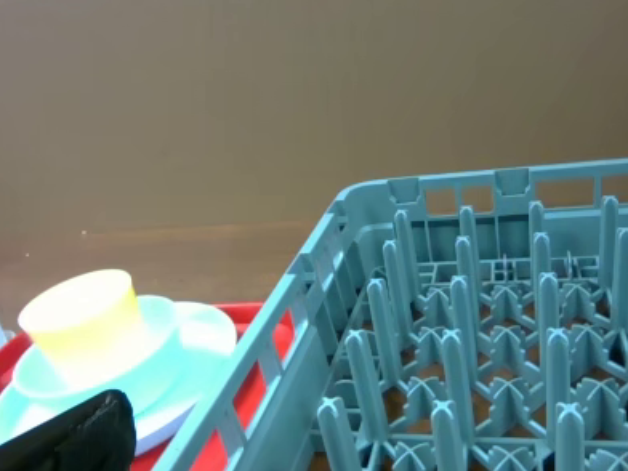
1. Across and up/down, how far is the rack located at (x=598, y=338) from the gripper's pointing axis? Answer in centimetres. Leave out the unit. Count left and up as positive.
-14.4, -14.3
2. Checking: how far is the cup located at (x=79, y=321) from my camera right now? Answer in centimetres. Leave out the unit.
34.3
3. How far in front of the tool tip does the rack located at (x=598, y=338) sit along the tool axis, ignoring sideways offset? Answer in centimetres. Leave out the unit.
21.5
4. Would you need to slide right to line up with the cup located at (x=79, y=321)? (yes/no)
No
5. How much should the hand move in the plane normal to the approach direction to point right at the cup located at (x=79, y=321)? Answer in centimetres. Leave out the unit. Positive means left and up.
20.3, -12.9
